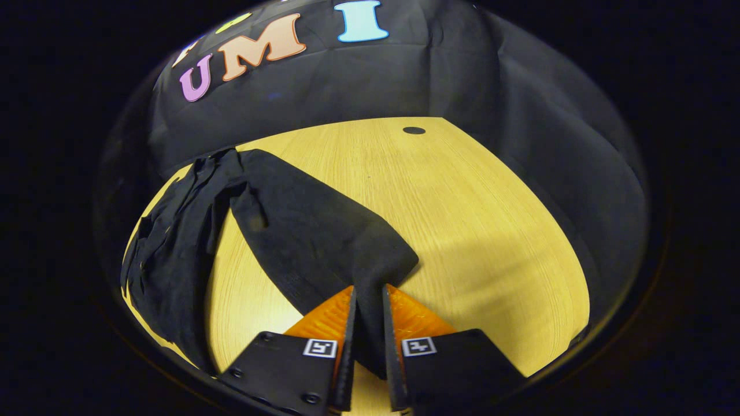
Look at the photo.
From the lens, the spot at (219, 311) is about 14.1 cm away.
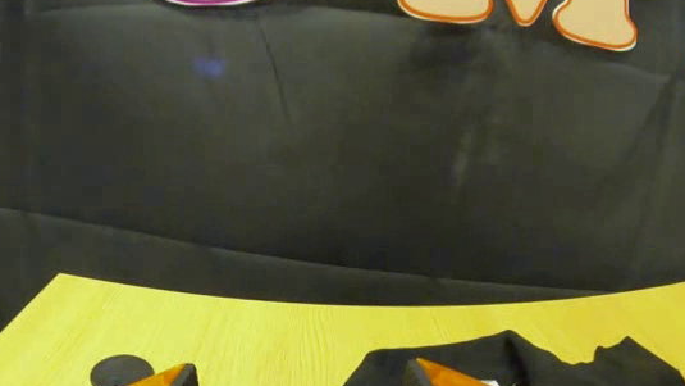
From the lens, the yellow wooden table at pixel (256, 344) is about 31.4 cm away.
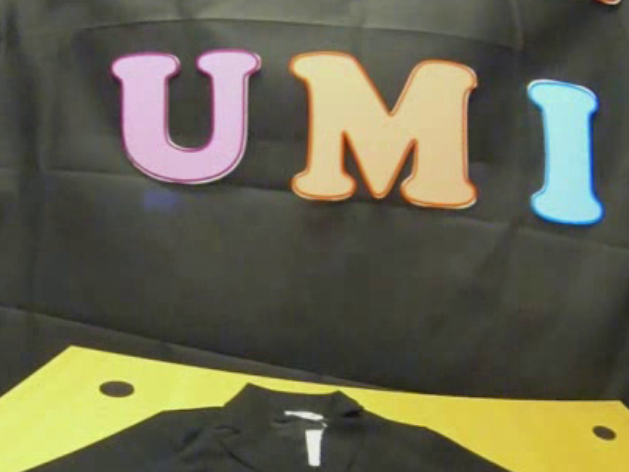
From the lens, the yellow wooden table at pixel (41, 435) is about 44.1 cm away.
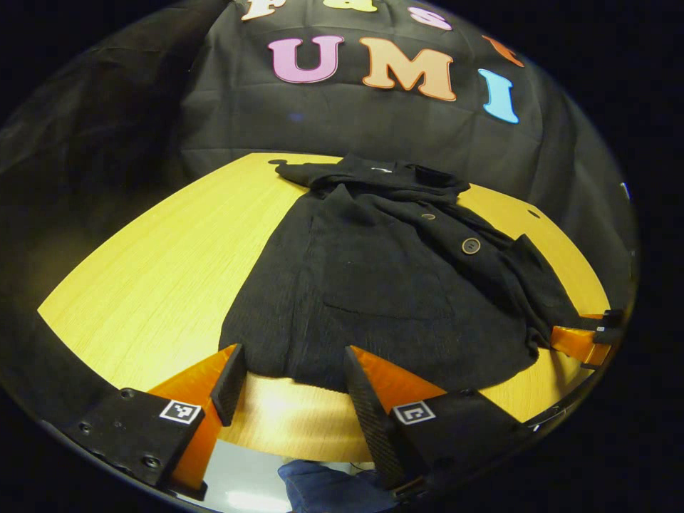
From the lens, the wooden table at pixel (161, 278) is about 16.2 cm away.
